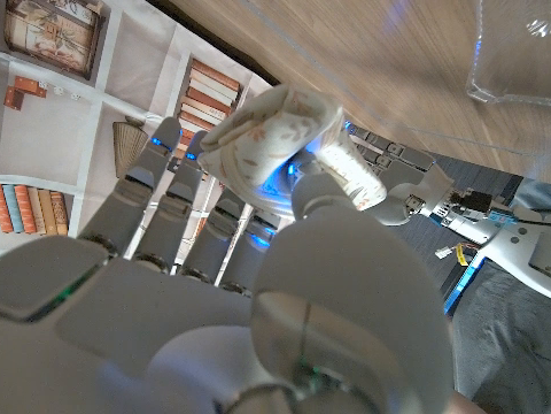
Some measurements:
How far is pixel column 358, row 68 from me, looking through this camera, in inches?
It's roughly 19.0 inches from the lens.
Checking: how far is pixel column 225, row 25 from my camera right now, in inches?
About 20.2 inches.
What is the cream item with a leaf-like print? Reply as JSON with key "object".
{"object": "folded or rolled cloth"}
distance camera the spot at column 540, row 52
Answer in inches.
About 11.5 inches from the camera.
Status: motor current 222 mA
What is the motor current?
It is 222 mA.
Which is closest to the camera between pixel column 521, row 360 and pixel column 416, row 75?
It looks like pixel column 416, row 75 is nearer.
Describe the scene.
A grey robotic hand with blue lights on its fingers is at a cream, patterned piece of fabric, with another robotic hand on the far side. A wood-look surface is at the top, and white shelves with books and decorations are on the left. Grey fabric is visible at the lower right.
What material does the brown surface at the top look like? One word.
Wood
